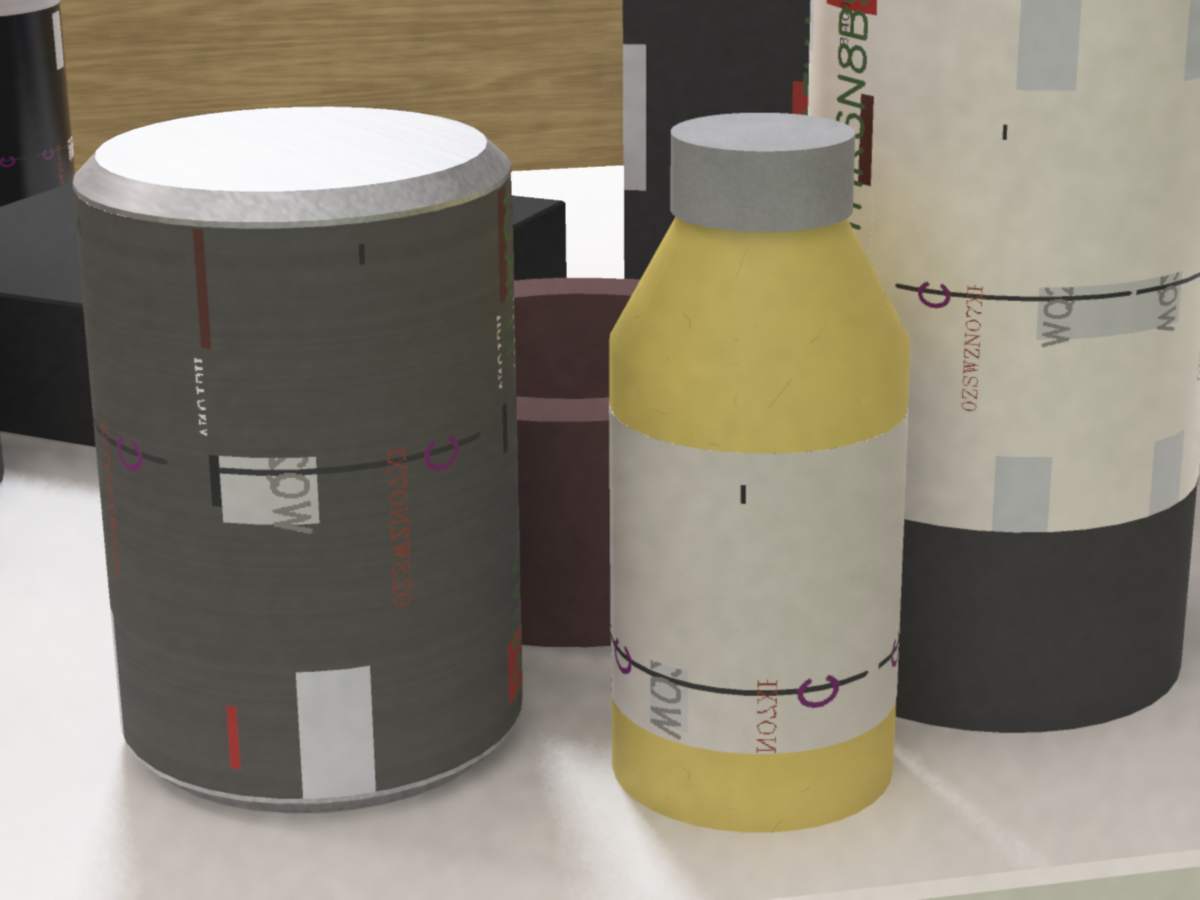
Input: which is nearer, the can at 306,449 or the spot at pixel 1,475
Output: the can at 306,449
Input: Estimate how far from the lens the spot at pixel 1197,546 is. Measure in meters.
Output: 0.502m
Input: I need the depth offset of the spot at pixel 524,546 relative to the bottle at 757,490, please. Measure in meters.
Output: 0.085m
